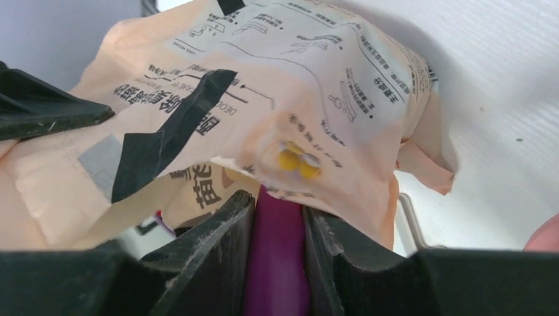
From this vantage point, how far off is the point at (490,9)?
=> 189 mm.
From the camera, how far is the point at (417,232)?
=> 293 mm.
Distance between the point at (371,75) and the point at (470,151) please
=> 117 mm.
